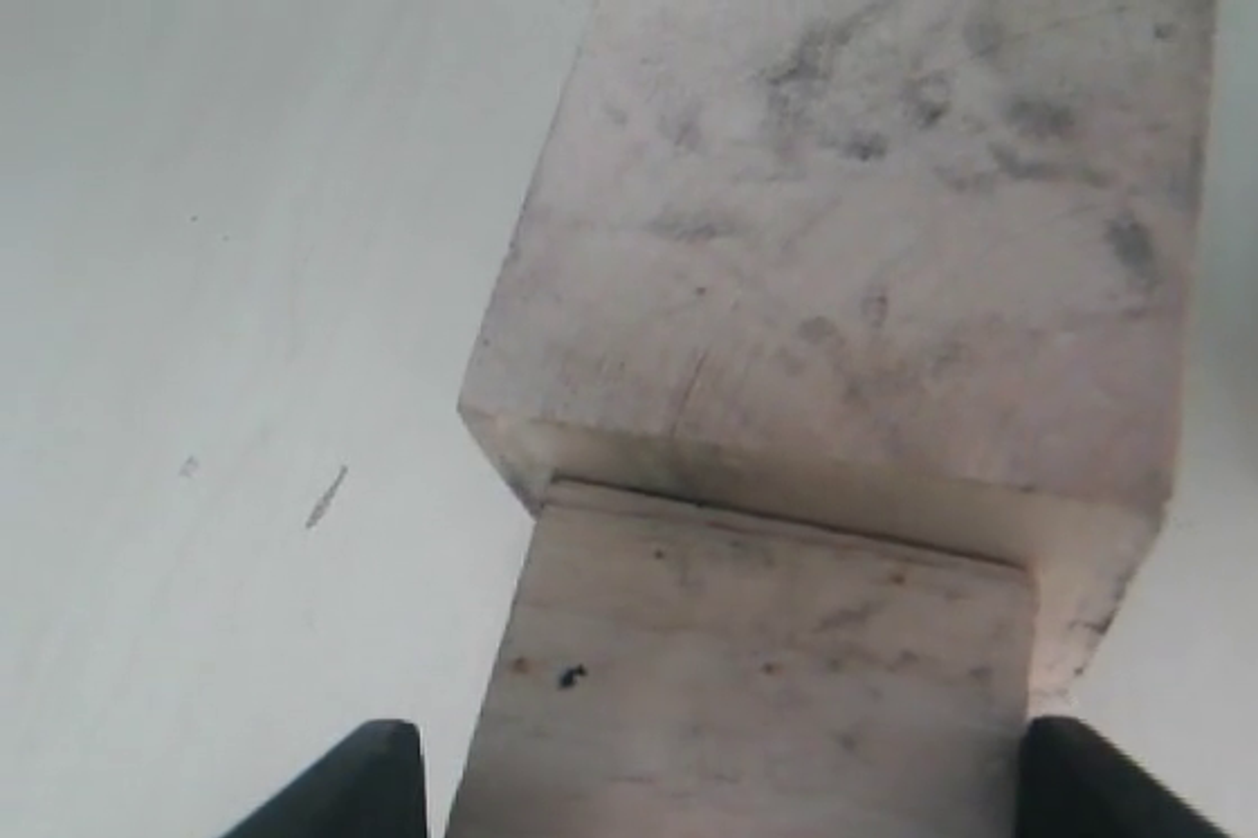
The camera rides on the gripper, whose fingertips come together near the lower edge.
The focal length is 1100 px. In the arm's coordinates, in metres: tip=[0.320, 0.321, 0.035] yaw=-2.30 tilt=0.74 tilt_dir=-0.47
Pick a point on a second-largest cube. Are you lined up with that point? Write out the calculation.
Second-largest cube: at (742, 832)
Where the gripper would land, going straight down: (730, 807)
Gap right in the image ≈ 0.003 m
Gap up in the image ≈ -0.003 m
Image right, in the arm's axes = (cos(yaw), sin(yaw)) = (cos(-2.30), sin(-2.30)) = (-0.666, -0.746)
Image up, in the arm's axes = (-sin(yaw), cos(yaw)) = (0.746, -0.666)
Move = gap right · image right + gap up · image up = 0.003 · (-0.666, -0.746) + (-0.003) · (0.746, -0.666) = (-0.004, 0.000) m
Target = tip + move = (0.320, 0.321) + (-0.004, 0.000) = (0.316, 0.321) m
Length of the move = √((-0.004)² + 0.000²) = 0.004 m
Lined up (within 0.02 m)? 0.004 < 0.02, so yes
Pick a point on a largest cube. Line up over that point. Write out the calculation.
Largest cube: at (877, 246)
Where the gripper would land, going straight down: (730, 807)
Gap right in the image ≈ 0.019 m
Gap up in the image ≈ 0.056 m
Image right, in the arm's axes = (cos(yaw), sin(yaw)) = (cos(-2.30), sin(-2.30)) = (-0.666, -0.746)
Image up, in the arm's axes = (-sin(yaw), cos(yaw)) = (0.746, -0.666)
Move = gap right · image right + gap up · image up = 0.019 · (-0.666, -0.746) + 0.056 · (0.746, -0.666) = (0.029, -0.051) m
Target = tip + move = (0.320, 0.321) + (0.029, -0.051) = (0.349, 0.270) m
Length of the move = √(0.029² + (-0.051)²) = 0.059 m
Already lined up (within 0.02 m)? 0.059 ≥ 0.02, so no
